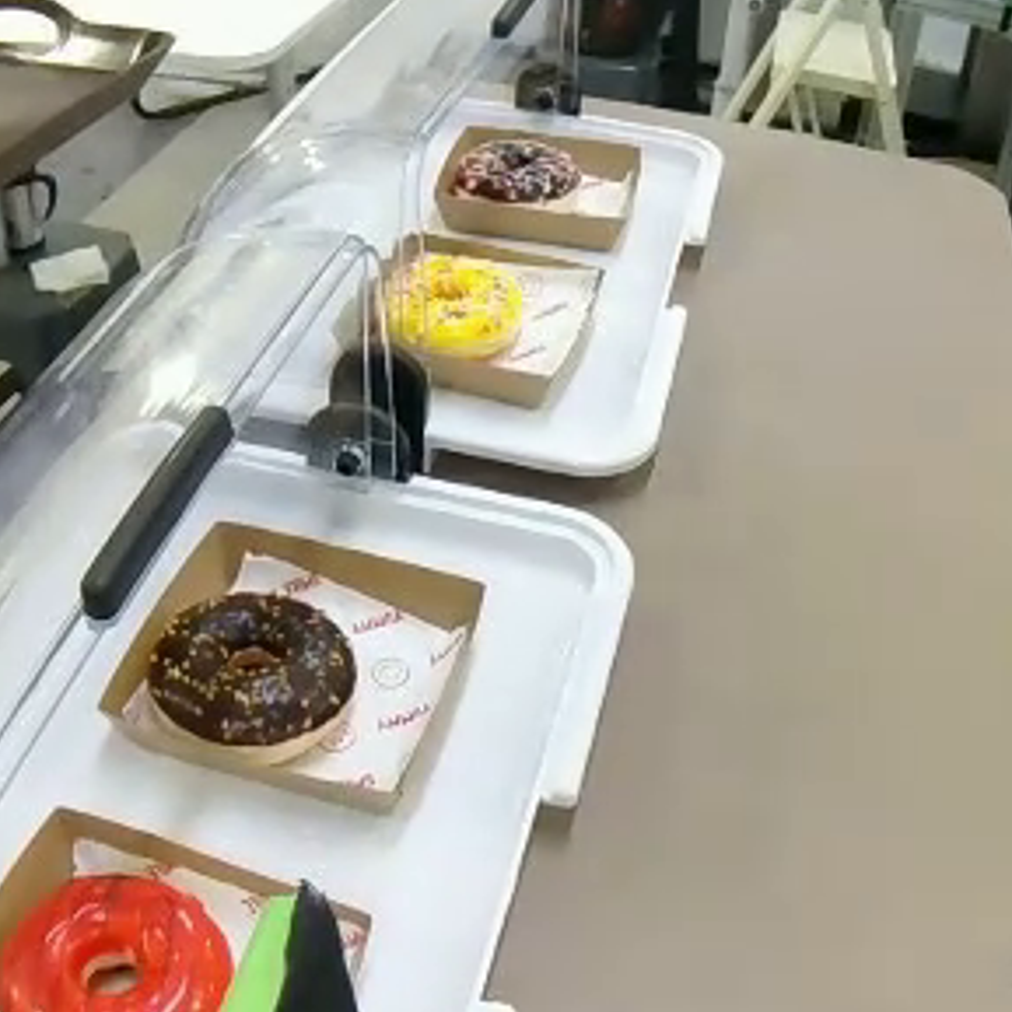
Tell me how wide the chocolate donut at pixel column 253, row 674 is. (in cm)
About 8.9cm across.
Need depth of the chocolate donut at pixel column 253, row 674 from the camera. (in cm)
The chocolate donut at pixel column 253, row 674 sits about 53.2cm away.
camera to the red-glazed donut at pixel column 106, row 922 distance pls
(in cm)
43.6cm from the camera.
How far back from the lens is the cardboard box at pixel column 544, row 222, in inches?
34.9in from the camera.
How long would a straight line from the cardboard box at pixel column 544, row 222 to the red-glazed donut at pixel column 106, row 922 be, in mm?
Best guess: 598mm.
